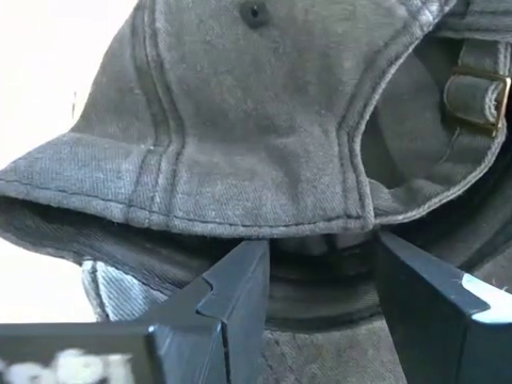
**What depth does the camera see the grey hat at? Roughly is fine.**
10 cm

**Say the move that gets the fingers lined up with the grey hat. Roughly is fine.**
left: 2 cm / up: 4 cm

